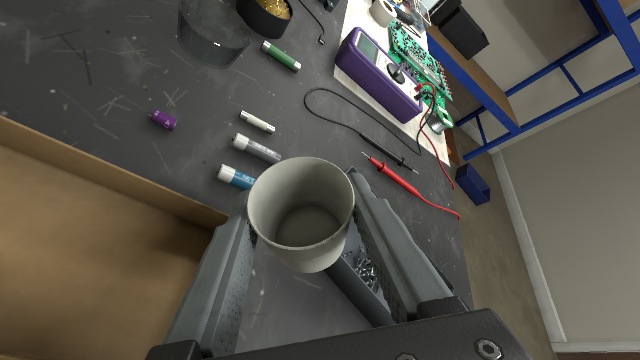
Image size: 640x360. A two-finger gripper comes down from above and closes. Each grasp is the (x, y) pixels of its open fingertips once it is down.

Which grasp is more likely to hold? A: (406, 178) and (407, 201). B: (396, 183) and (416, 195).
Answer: A

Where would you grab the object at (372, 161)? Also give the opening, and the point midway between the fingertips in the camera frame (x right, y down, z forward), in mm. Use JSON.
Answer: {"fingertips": [[394, 191], [395, 170]], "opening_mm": 43, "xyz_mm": [110, 1, 413]}

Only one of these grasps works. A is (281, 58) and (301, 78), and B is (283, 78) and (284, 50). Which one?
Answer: B

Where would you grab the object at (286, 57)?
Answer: [[248, 42], [306, 78]]

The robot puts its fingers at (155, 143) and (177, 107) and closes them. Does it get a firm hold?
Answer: Yes

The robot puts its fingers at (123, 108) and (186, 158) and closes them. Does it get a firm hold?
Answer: No

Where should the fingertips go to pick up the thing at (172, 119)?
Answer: [[153, 135], [172, 111]]

